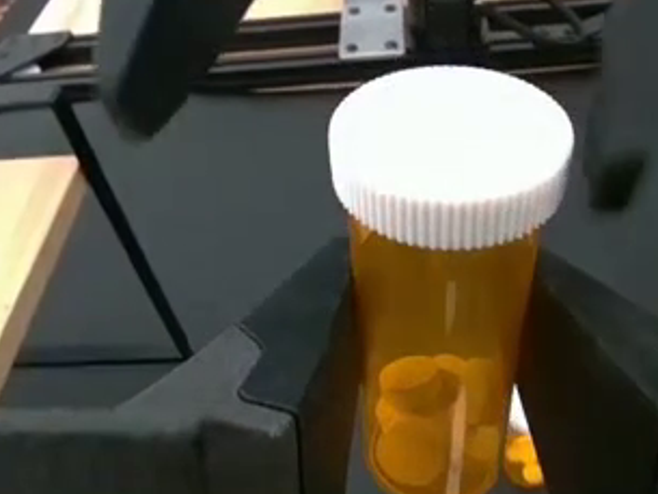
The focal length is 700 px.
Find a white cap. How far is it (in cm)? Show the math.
Position in the image: (449, 136)
Opposite edges: (331, 158), (568, 158)
Apparent size = 568 - 331 = 237 px
True size ≈ 2.6 cm
Depth = focal length * true size / apparent size = 700 * 2.6 / 237 = 7.7 cm
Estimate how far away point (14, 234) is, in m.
0.254
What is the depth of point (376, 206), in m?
0.072
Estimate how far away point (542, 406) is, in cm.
8.7
